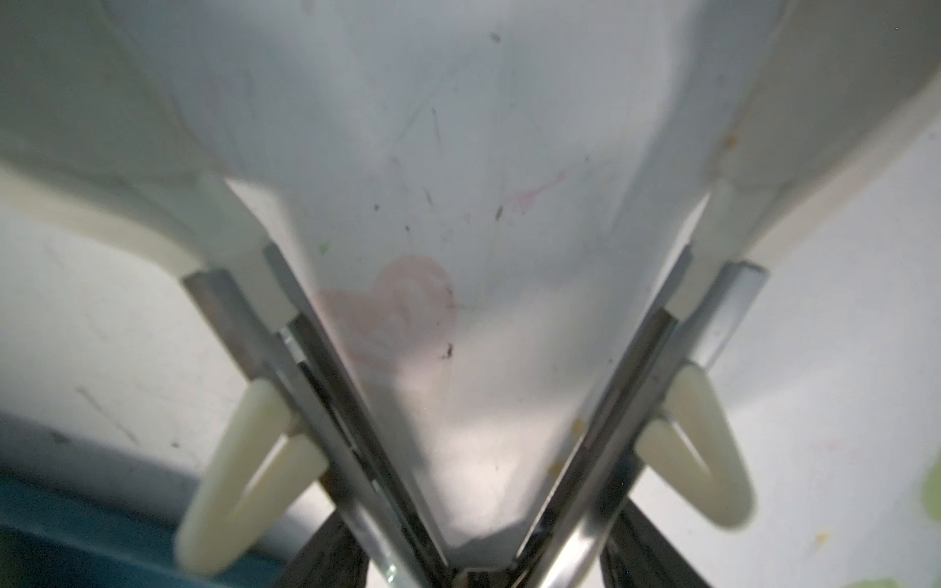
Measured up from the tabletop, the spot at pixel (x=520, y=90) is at 0.000 metres.
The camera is 0.075 metres above the tabletop.
